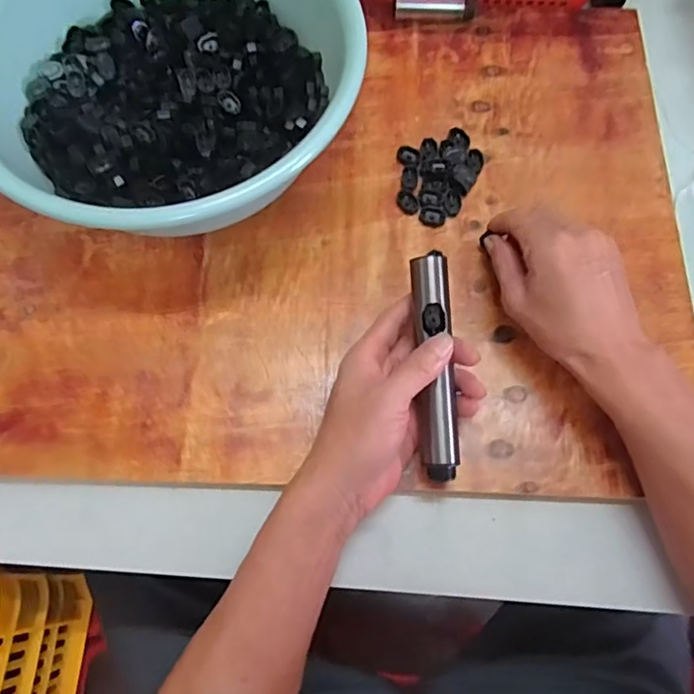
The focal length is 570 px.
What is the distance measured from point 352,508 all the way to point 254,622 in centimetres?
8.6

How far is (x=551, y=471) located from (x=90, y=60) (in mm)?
480

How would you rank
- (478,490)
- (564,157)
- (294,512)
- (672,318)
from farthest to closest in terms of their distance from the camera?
(564,157) > (672,318) > (478,490) > (294,512)

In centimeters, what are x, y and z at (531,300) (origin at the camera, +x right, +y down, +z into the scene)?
(12.4, -3.2, 38.8)

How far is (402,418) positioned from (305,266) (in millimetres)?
163

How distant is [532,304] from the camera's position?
38.8 centimetres

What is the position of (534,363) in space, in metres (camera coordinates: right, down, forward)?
(0.140, 0.012, 0.431)

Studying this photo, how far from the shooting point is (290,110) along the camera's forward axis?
0.449m

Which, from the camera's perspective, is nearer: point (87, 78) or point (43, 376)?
point (43, 376)

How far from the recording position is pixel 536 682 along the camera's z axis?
489 millimetres

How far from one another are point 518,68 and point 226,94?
26.3 cm

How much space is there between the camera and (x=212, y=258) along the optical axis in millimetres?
448

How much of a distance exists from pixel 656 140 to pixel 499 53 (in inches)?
6.24

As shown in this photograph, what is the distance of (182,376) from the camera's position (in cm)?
41.6

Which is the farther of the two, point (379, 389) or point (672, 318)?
point (672, 318)

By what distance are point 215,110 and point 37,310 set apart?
214mm

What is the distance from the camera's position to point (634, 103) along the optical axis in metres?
0.506

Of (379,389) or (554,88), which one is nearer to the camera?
(379,389)

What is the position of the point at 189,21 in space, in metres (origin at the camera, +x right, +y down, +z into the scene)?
(-0.133, -0.275, 0.476)

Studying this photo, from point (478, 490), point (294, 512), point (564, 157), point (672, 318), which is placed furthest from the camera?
point (564, 157)

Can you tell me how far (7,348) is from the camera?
0.415 metres

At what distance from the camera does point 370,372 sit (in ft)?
1.196

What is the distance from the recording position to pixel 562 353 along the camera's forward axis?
1.256 ft
